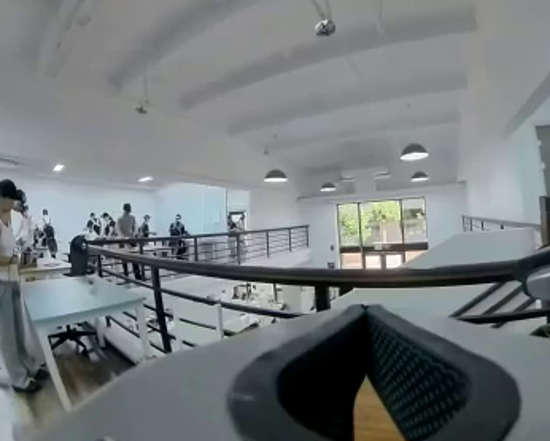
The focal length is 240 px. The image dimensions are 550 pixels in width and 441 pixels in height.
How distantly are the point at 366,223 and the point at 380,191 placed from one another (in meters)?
1.193

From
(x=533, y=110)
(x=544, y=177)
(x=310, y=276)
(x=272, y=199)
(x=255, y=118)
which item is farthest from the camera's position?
(x=272, y=199)

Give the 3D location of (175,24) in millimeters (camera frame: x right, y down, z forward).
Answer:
(-1511, -2465, 2684)

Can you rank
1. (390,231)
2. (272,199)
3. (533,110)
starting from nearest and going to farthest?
(533,110), (390,231), (272,199)

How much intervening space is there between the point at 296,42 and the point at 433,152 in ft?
17.148

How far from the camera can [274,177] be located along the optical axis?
553.2 centimetres

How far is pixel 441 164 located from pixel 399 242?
2.790 meters

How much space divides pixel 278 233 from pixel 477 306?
259.55 inches

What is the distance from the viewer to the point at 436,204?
19.947 feet

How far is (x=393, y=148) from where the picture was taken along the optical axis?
606.8cm

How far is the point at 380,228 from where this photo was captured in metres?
7.143

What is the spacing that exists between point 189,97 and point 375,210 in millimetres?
5999

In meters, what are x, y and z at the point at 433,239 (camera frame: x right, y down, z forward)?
(4.709, 0.712, 6.254)

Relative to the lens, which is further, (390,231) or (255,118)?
(390,231)

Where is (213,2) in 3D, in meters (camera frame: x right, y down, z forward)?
(-0.935, -2.501, 2.313)

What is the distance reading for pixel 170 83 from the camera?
168.83 inches

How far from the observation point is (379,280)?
941 millimetres

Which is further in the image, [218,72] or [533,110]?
[218,72]

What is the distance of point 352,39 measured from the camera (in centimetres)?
282.3

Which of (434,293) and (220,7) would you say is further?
(220,7)

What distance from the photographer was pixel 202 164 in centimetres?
587.8

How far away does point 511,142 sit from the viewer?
2183 mm

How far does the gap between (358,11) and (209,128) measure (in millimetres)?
4331
